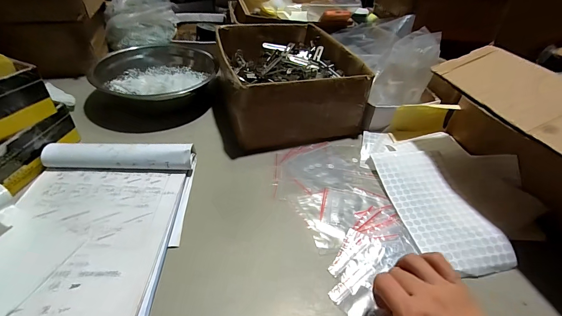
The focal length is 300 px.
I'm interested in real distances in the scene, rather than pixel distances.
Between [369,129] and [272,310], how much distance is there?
382 mm

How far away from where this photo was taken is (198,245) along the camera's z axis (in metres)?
0.384

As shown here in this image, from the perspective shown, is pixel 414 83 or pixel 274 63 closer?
pixel 414 83

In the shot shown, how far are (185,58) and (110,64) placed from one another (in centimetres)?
14.9

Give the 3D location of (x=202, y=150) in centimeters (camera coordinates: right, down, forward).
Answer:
(-13.8, -1.4, 51.7)

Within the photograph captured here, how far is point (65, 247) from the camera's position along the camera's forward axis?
35.6 centimetres

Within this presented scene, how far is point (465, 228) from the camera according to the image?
416 mm

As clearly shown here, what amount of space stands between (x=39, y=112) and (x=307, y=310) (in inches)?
18.04

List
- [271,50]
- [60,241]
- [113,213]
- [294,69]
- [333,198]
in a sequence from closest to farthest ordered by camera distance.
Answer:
[60,241] → [113,213] → [333,198] → [294,69] → [271,50]

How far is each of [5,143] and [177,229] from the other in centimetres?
25.6

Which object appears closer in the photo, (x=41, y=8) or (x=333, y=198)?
(x=333, y=198)

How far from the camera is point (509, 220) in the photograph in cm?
47.7

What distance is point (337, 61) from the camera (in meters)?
0.640

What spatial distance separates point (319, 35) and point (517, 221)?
0.532 metres

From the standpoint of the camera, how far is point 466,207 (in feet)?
1.468

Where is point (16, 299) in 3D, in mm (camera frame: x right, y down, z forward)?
(-278, 149, 311)

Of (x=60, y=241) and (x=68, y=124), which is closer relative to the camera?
(x=60, y=241)

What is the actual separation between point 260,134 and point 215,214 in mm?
166

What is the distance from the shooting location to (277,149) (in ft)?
1.789

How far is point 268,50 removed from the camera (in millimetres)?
725

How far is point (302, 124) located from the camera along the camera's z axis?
21.22 inches

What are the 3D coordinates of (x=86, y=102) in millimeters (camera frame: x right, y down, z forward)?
(-399, -114, 606)

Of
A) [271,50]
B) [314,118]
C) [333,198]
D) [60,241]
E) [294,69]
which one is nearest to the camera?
[60,241]
